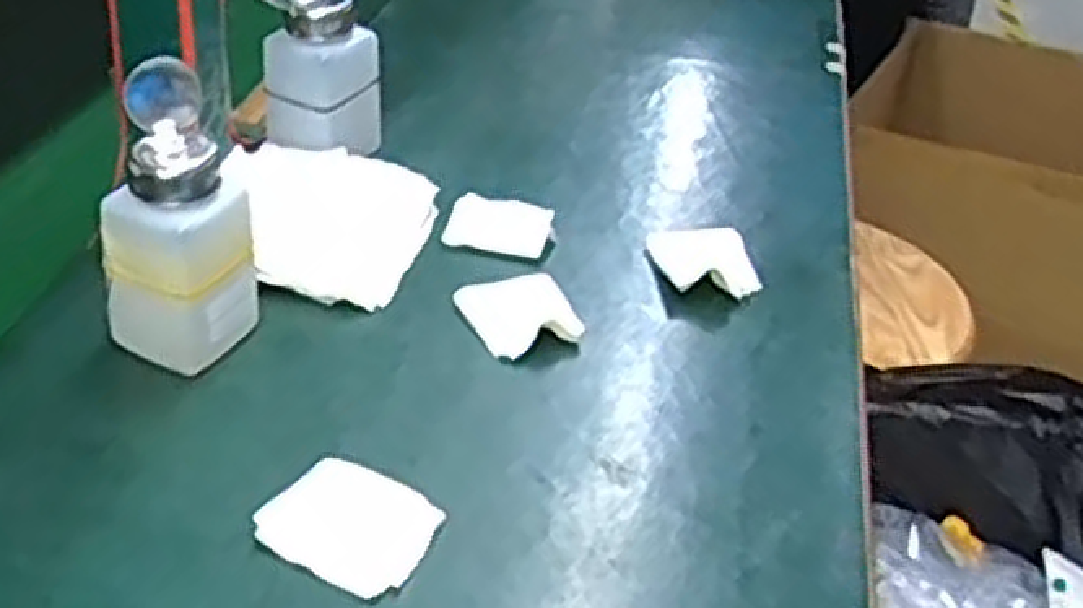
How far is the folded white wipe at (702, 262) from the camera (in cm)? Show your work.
Edge pixels: (652, 264), (750, 258)
Actual size ≈ 5.1 cm
Size in the image = √((750 − 652)² + (264 − 258)²) = 98 px
Focal length ≈ 1230 px
Distance = focal length × actual size / size in the image = 1230 × 5.1 / 98 = 64.0 cm
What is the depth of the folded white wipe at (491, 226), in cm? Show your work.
Edge pixels: (447, 217), (553, 235)
Actual size ≈ 5.9 cm
Size in the image = √((553 − 447)² + (235 − 217)²) = 108 px
Distance = focal length × actual size / size in the image = 1230 × 5.9 / 108 = 67.2 cm
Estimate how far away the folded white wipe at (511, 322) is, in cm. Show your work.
Edge pixels: (452, 296), (585, 330)
Actual size ≈ 6.8 cm
Size in the image = √((585 − 452)² + (330 − 296)²) = 137 px
Distance = focal length × actual size / size in the image = 1230 × 6.8 / 137 = 61.1 cm
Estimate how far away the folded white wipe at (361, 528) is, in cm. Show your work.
Edge pixels: (280, 491), (419, 564)
Actual size ≈ 6.1 cm
Size in the image = √((419 − 280)² + (564 − 491)²) = 157 px
Distance = focal length × actual size / size in the image = 1230 × 6.1 / 157 = 47.8 cm
